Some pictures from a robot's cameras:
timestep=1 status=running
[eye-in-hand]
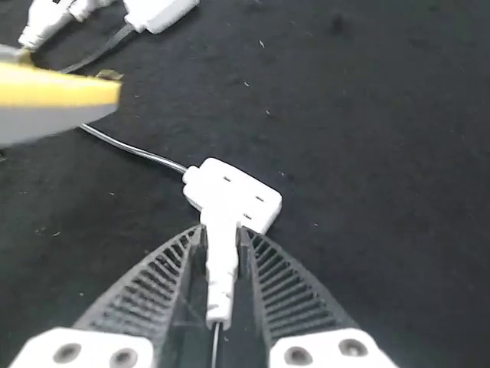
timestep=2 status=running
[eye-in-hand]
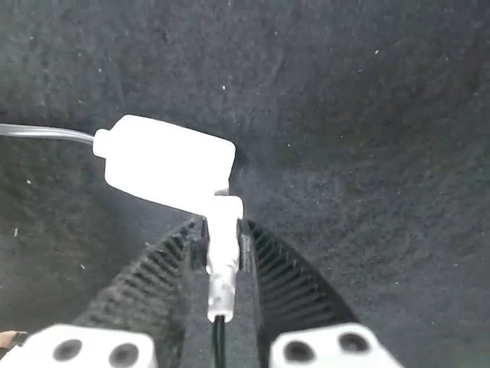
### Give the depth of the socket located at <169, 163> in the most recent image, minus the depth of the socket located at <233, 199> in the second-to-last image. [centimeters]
-4.5cm

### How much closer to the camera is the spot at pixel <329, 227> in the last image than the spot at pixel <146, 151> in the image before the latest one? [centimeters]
3.8cm

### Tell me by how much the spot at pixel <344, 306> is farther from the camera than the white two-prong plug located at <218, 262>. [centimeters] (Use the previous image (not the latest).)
5.8cm

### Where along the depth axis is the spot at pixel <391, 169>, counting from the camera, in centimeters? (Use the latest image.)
15.4cm

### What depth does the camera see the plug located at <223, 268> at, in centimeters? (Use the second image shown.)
12.1cm

